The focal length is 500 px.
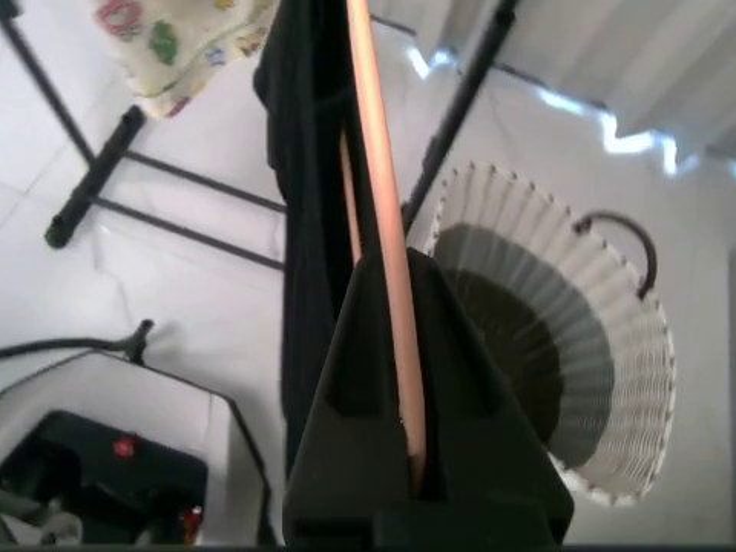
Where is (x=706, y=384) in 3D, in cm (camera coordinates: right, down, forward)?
(80.9, 25.9, 119.7)

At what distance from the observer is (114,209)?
1123 millimetres

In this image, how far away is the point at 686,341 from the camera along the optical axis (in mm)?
1234

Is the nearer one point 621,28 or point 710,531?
point 710,531

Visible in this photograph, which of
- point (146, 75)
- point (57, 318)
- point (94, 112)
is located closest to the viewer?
point (146, 75)

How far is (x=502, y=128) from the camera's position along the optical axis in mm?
1392

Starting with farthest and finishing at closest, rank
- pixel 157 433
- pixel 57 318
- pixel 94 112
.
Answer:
pixel 94 112, pixel 57 318, pixel 157 433

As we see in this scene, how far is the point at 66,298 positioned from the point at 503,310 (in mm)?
935

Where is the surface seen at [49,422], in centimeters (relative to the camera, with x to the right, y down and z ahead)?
(-49.0, 22.5, 73.8)

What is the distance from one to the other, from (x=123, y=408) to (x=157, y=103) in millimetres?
472

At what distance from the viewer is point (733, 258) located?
4.400 ft

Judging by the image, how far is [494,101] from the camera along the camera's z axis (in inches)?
55.97

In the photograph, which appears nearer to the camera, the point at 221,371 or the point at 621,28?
the point at 221,371

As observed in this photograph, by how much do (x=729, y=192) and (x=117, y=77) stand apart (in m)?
1.707

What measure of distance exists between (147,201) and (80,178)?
0.553ft

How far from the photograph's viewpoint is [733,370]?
3.990 ft

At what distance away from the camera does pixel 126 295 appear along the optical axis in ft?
3.484

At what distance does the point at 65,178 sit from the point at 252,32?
2.495 ft

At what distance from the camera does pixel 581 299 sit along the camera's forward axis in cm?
87.4

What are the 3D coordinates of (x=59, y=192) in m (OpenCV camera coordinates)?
(-0.718, -0.195, 1.118)

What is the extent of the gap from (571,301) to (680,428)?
0.529 metres

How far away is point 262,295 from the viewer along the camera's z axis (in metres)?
1.113

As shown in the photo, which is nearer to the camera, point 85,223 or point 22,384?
point 22,384
